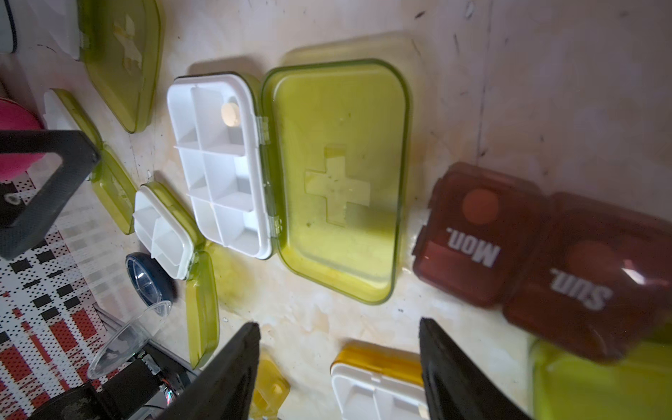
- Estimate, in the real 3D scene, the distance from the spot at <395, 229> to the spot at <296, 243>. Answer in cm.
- Approximately 6.1 cm
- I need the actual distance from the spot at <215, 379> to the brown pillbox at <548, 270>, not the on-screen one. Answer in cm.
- Approximately 9.8 cm
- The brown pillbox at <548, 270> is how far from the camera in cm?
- Approximately 6.5 cm
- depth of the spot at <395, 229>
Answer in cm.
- Approximately 10.8 cm
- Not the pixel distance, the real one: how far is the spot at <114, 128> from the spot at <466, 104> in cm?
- Approximately 28.6 cm
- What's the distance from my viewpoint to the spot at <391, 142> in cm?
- Approximately 9.6 cm
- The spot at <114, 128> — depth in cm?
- Approximately 21.8 cm
